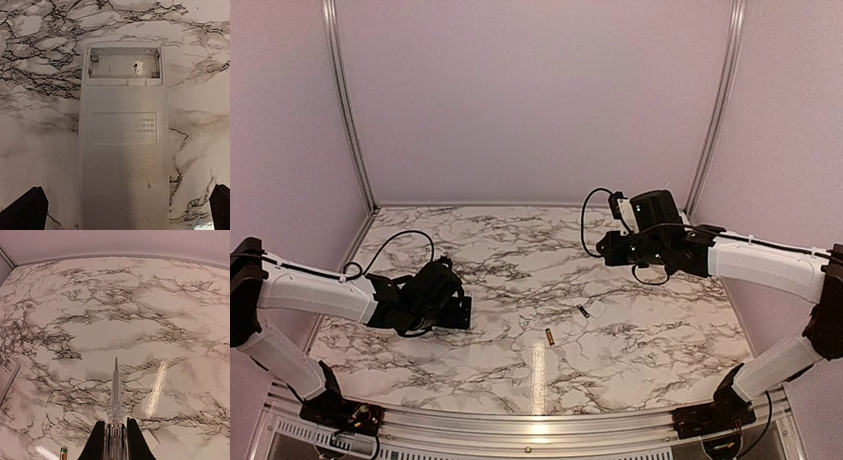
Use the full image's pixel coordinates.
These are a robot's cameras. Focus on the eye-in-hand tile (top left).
Query: fingertips—the remote control at (123, 182) distance (inches)? Answer in JSON.
Result: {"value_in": 0.6}
